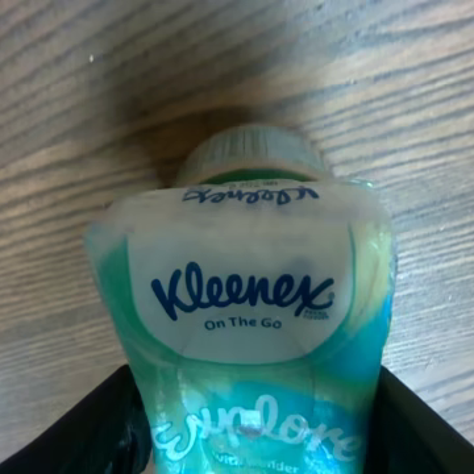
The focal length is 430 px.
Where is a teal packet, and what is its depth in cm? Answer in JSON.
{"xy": [244, 261], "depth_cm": 6.7}
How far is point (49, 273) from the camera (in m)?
0.200
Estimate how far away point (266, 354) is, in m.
0.070
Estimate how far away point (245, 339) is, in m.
0.070
